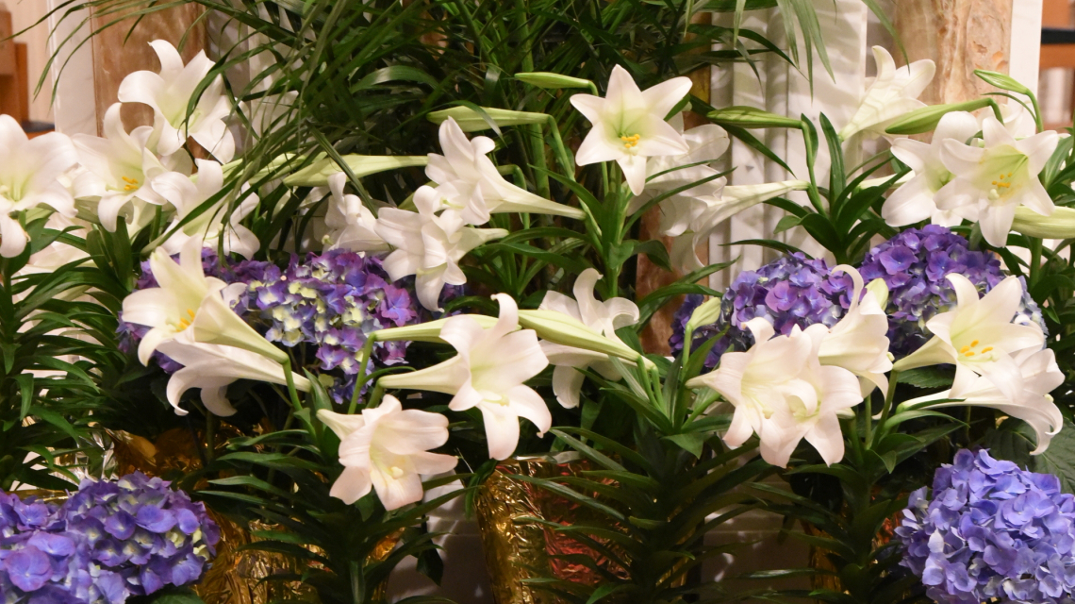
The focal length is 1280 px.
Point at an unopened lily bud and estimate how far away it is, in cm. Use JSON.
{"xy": [355, 166], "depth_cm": 136.9}
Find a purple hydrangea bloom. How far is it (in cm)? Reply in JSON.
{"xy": [928, 281], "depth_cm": 126.1}
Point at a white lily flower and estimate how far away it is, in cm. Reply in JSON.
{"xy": [784, 393], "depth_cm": 111.7}
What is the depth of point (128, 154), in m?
1.381
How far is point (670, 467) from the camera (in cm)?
120.6
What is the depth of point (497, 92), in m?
1.388
